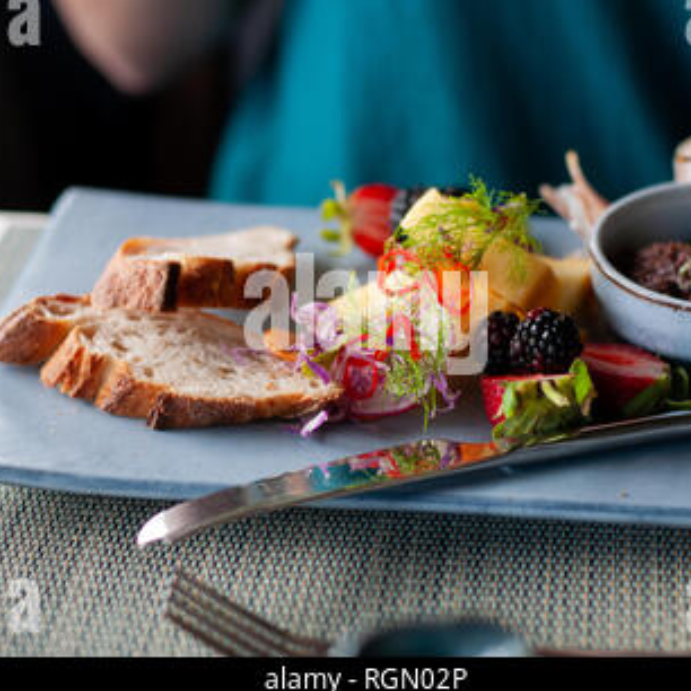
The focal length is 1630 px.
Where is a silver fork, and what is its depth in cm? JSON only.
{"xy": [287, 644], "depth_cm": 42.6}
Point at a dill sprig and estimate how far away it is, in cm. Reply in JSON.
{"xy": [473, 229], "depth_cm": 50.9}
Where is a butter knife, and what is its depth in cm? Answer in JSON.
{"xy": [470, 457], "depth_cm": 46.8}
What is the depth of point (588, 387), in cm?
47.7
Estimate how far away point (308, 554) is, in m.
0.461
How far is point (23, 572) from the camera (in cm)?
45.6
